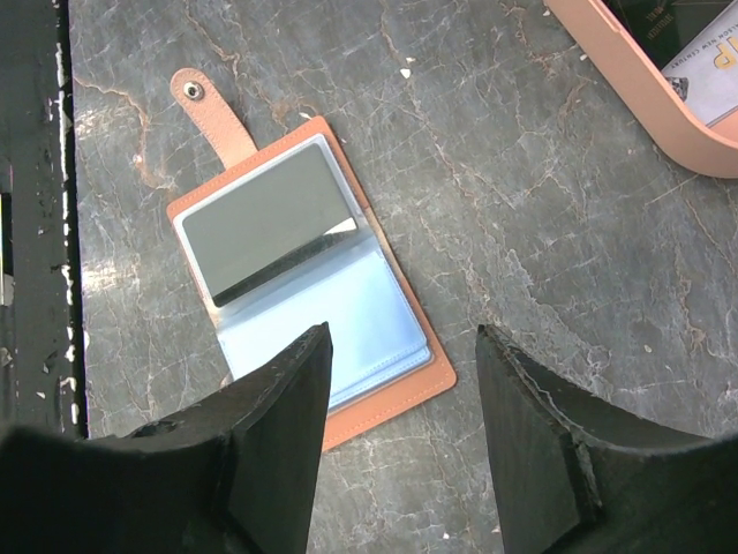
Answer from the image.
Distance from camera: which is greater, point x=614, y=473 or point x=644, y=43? Point x=644, y=43.
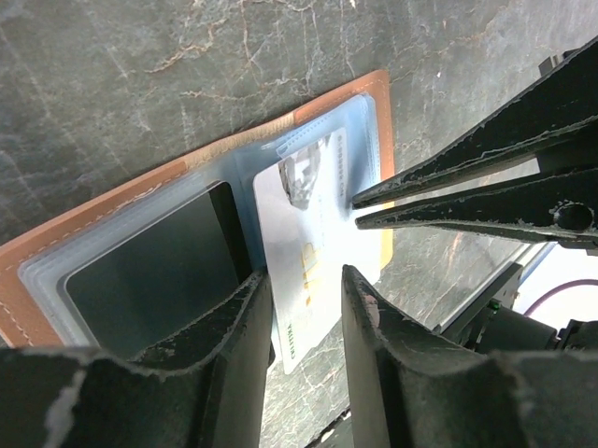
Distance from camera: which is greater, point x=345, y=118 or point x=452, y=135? Point x=452, y=135.
